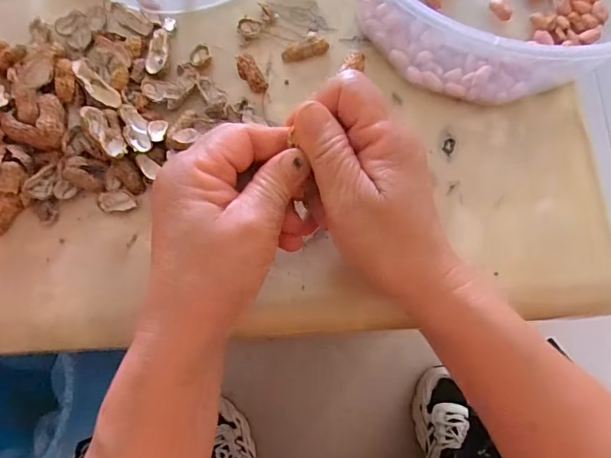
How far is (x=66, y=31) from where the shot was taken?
0.307 meters

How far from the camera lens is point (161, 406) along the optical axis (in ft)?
0.638

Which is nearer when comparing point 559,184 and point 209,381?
point 209,381

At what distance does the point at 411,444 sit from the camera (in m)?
0.692

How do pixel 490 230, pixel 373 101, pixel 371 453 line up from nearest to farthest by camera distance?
pixel 373 101, pixel 490 230, pixel 371 453

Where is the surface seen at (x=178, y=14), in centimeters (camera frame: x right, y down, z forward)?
(-9.1, -15.4, 31.7)

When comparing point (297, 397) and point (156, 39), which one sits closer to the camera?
point (156, 39)

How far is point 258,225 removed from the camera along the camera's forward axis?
0.196m

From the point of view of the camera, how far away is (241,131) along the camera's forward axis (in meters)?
0.212

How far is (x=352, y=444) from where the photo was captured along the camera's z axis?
0.716m

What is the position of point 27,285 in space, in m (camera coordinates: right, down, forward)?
(-0.173, 0.035, 0.275)

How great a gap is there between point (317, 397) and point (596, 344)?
531 mm

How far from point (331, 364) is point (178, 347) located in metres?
0.605

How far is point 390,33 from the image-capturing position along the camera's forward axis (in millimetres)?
306

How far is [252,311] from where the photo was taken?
0.272m

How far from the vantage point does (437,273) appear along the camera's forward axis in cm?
20.1

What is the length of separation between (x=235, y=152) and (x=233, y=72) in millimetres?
121

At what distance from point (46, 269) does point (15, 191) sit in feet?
0.167

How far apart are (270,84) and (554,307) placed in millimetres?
233

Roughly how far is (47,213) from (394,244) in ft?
0.716

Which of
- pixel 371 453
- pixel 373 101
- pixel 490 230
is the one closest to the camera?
pixel 373 101

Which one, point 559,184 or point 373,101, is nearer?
point 373,101

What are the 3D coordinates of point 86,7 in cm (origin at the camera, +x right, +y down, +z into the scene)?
(-15.3, -15.4, 30.9)
